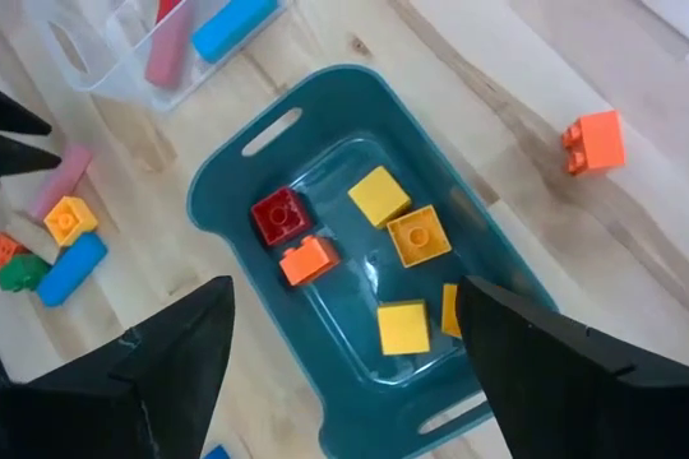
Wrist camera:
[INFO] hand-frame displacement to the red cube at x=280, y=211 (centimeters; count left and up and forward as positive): +3.7, -4.0, +19.3
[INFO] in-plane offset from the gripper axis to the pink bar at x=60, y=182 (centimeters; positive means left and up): +24.6, -4.0
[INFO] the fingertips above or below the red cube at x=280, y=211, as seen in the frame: below
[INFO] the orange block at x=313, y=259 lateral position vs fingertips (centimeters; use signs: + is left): +1.2
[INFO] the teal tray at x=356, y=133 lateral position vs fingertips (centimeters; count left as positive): -2.0
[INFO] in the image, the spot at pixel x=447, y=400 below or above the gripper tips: below
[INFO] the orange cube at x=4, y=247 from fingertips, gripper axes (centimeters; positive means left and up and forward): +30.5, -9.9, +26.0
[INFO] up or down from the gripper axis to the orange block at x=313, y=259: down
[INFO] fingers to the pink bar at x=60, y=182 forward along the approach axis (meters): 0.274
